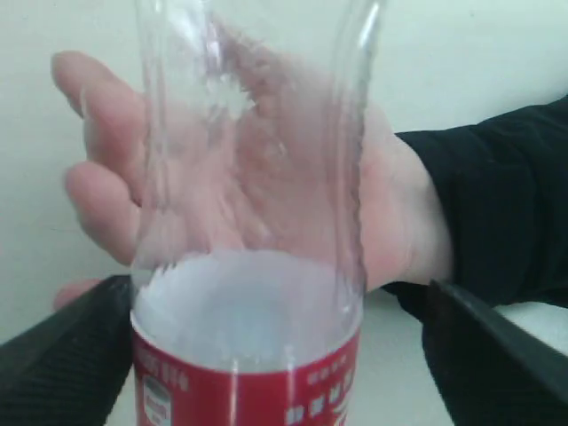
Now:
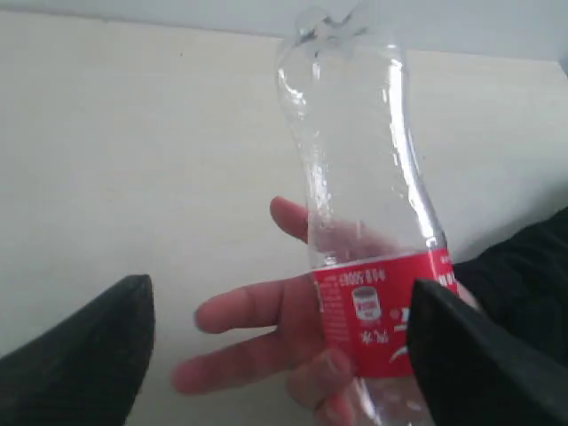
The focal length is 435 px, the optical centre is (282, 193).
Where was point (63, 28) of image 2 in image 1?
out of view
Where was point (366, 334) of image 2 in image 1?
moved
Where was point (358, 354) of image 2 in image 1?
moved
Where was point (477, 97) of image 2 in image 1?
out of view
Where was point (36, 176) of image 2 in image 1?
out of view
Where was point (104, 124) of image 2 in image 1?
out of view
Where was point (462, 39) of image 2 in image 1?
out of view
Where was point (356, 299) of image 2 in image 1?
moved
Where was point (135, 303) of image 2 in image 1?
on the gripper
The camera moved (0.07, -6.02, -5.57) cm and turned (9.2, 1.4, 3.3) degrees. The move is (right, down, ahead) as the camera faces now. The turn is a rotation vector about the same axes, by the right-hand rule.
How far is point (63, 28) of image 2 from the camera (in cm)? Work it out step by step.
Match in image 1: out of view, so can't triangulate
Depth by eye ≈ 34.3 cm
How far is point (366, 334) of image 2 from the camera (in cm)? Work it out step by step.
Match in image 1: it moved, so can't triangulate
Depth by eye ≈ 15.2 cm
